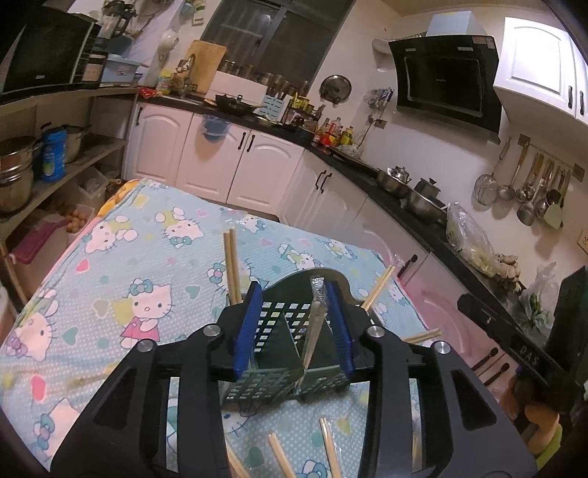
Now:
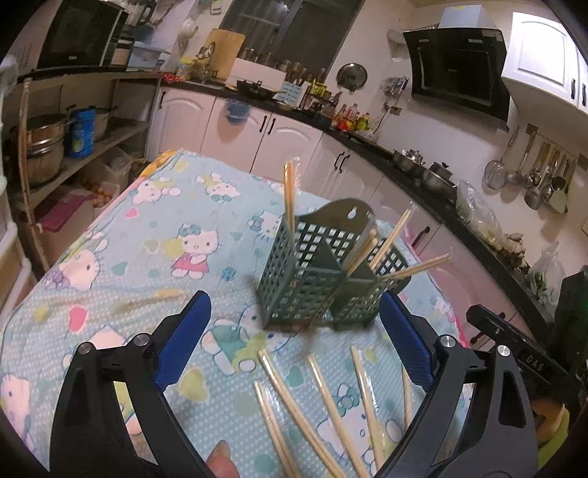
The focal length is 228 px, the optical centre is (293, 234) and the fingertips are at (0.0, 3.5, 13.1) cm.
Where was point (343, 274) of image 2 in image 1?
[300, 369]
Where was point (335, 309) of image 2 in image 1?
[300, 385]
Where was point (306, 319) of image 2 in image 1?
[267, 397]
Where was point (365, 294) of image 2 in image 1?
[333, 374]
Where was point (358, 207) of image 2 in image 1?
[322, 275]
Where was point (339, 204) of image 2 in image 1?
[298, 277]
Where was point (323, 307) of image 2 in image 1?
[284, 389]
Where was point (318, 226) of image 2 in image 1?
[274, 303]
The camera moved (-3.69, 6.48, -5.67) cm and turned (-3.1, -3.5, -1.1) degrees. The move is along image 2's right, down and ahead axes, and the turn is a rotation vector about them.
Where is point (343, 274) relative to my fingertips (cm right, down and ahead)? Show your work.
In image 1: (300, 369)
Lens distortion: too large to triangulate
Depth by eye ≈ 23.1 cm
Right of the camera ≈ 5.2 cm
Down from the camera ≈ 4.2 cm
Offset = (right, down, depth) - fingertips = (5.2, 4.2, 23.1) - (0.0, 3.5, 13.1) = (5.2, 0.7, 10.0) cm
Between the fingers? no
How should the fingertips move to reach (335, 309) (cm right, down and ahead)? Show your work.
In image 1: (300, 385)
Lens distortion: too large to triangulate
Depth by eye ≈ 28.7 cm
Right of the camera ≈ 5.6 cm
Down from the camera ≈ 9.9 cm
Offset = (right, down, depth) - fingertips = (5.6, 9.9, 28.7) - (0.0, 3.5, 13.1) = (5.6, 6.4, 15.6) cm
Between the fingers? no
